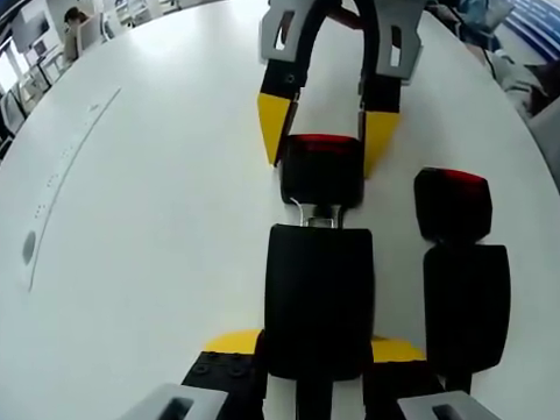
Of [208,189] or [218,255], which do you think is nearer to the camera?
[218,255]

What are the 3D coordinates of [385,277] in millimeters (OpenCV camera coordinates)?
(62, 40, 132)

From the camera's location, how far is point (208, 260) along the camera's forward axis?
148 mm

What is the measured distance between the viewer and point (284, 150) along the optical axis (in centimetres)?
16.1

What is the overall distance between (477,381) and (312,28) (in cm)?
25.5

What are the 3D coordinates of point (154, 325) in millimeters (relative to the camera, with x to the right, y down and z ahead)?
(-82, 71, 130)

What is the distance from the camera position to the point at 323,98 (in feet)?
0.684

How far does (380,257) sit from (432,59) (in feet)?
1.001

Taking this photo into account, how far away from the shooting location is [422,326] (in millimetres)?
115

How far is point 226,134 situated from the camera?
0.643ft

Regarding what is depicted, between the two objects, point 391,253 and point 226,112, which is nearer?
point 391,253

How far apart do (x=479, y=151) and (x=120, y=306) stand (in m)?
0.322

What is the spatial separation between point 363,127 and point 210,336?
158 mm

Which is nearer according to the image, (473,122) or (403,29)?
(403,29)

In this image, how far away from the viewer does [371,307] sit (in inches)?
3.95

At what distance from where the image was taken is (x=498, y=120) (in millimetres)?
189

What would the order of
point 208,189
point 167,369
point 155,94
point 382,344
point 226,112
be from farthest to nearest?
1. point 155,94
2. point 226,112
3. point 208,189
4. point 167,369
5. point 382,344

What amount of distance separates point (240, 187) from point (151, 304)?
0.100 metres

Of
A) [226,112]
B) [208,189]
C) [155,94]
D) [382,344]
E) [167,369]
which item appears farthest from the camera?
[155,94]

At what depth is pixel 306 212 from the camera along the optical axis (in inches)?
5.87

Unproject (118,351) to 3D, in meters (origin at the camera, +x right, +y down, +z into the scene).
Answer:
(-0.115, 0.094, 0.121)

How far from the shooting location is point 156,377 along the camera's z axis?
0.114m

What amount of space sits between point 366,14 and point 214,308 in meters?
0.205
